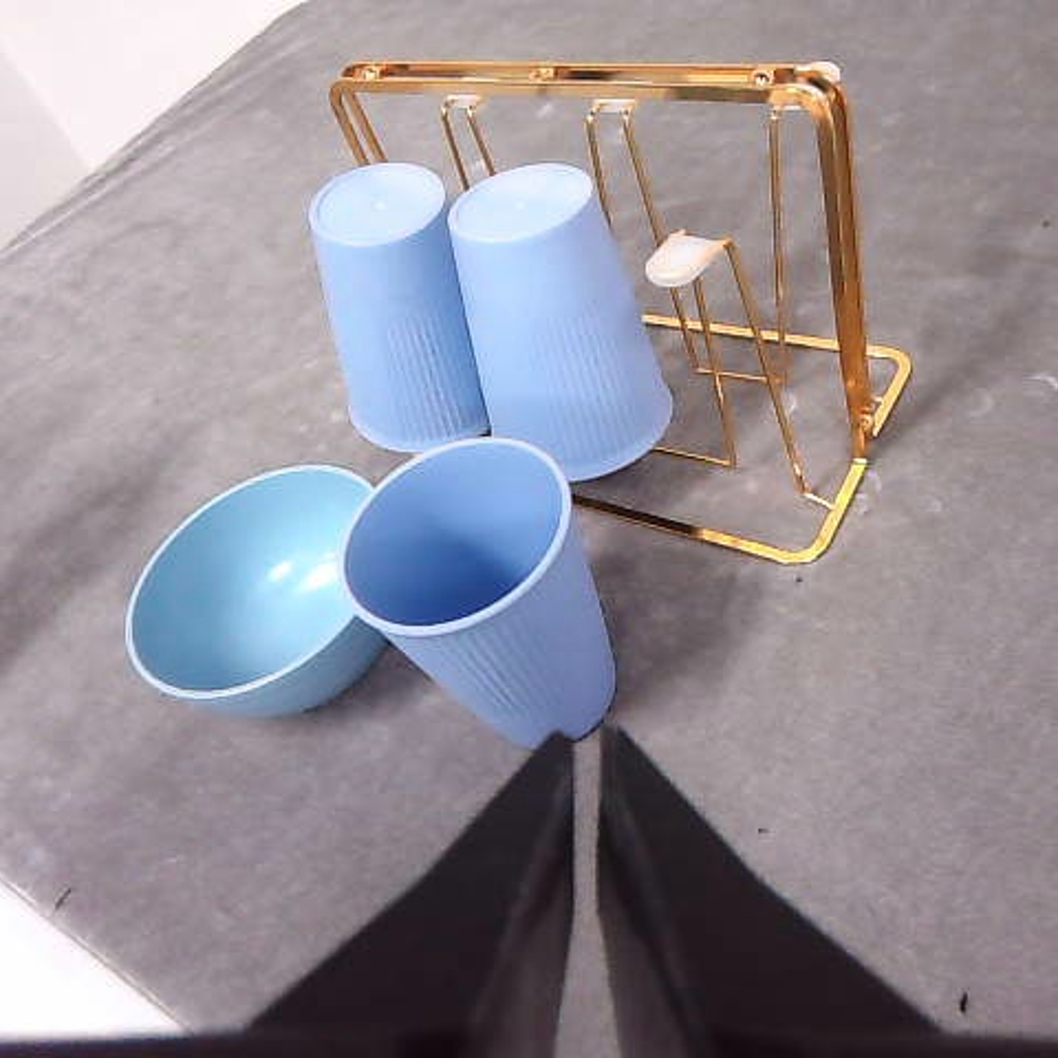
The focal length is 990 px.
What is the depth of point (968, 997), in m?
0.296
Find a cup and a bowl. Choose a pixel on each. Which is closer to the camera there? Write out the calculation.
Cup: at (463, 552), depth ≈ 37.0 cm
Bowl: at (243, 627), depth ≈ 45.8 cm
Comparison: 37.0 < 45.8
Closer: cup
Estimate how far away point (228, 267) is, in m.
0.706
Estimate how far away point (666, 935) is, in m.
0.077
